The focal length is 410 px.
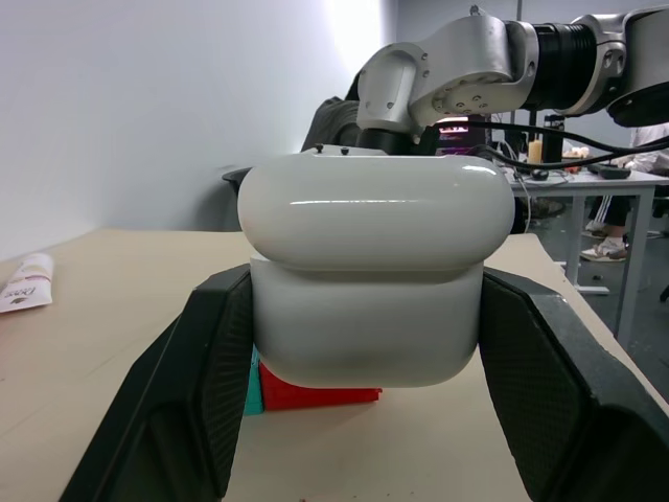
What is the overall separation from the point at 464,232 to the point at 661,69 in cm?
27.9

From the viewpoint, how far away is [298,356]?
8.5 cm

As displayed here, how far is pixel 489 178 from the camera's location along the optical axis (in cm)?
7.9

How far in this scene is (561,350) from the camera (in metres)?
0.06

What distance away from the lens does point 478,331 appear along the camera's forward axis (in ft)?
0.29

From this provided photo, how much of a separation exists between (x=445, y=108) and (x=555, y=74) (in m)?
0.07

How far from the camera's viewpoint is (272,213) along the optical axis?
0.08 metres

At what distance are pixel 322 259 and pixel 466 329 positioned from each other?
0.112 feet

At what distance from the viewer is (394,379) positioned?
0.09 metres

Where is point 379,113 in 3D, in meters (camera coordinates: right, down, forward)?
(0.036, -0.106, 0.313)

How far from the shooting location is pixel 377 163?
81 millimetres

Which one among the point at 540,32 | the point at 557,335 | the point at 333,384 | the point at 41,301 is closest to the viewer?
the point at 557,335

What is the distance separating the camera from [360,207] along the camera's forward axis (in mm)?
76

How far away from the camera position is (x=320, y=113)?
0.97 m

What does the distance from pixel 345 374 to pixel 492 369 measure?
0.100 feet

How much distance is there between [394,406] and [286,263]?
0.24 metres

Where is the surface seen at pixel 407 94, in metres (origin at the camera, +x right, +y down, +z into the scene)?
(0.056, -0.119, 0.308)

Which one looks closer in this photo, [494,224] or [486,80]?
[494,224]

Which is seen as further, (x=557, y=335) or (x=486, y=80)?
(x=486, y=80)

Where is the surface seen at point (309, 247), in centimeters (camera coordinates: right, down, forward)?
(-0.4, -0.1, 7.7)

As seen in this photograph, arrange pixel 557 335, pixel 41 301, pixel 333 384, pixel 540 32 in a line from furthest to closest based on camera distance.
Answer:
pixel 41 301 > pixel 540 32 > pixel 333 384 > pixel 557 335

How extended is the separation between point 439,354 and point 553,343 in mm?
26
